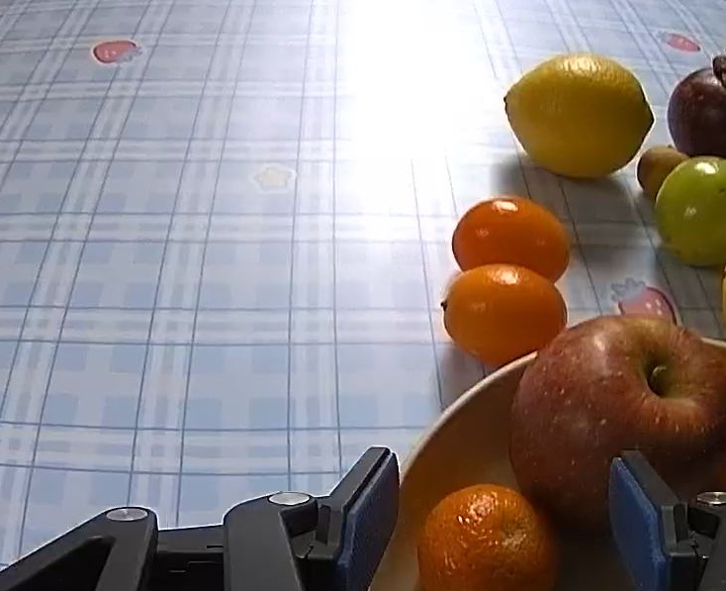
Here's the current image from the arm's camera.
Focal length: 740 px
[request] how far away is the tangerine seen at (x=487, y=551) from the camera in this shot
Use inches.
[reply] approximately 6.8 in
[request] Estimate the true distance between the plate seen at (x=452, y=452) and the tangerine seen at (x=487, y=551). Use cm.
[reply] approximately 3.6 cm
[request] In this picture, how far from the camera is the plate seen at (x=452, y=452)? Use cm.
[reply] approximately 20.3 cm
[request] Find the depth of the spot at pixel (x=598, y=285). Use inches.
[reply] approximately 11.1 in
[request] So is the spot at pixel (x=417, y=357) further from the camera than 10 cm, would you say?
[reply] yes
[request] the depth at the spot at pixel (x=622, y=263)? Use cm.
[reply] approximately 29.2 cm
